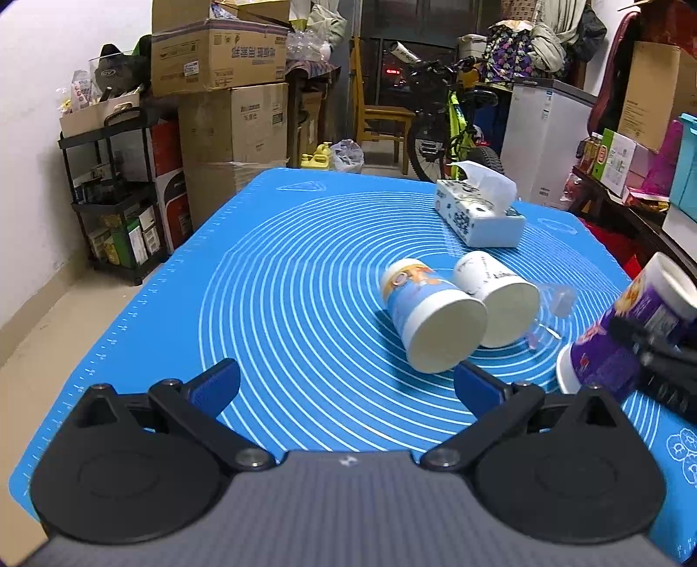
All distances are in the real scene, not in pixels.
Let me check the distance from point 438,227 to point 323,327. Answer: approximately 26.5 cm
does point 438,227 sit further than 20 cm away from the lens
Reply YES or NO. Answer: YES
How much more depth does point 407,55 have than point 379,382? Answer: approximately 99.5 cm
